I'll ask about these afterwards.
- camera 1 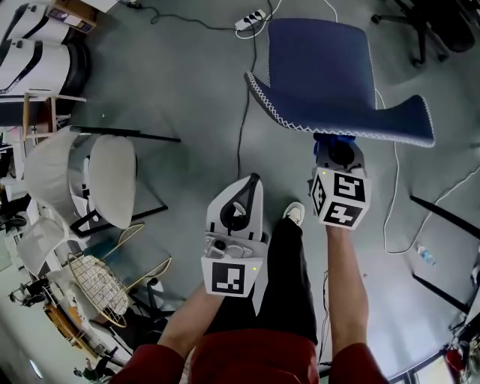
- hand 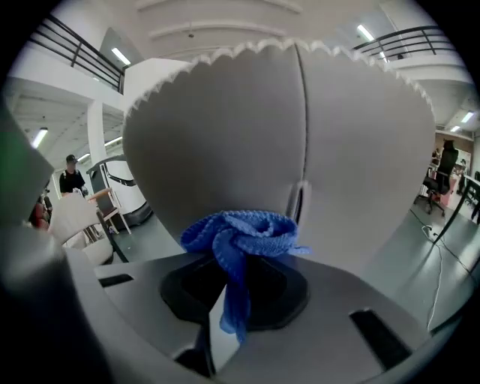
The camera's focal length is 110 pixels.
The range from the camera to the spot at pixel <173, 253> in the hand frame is 91.9 cm.
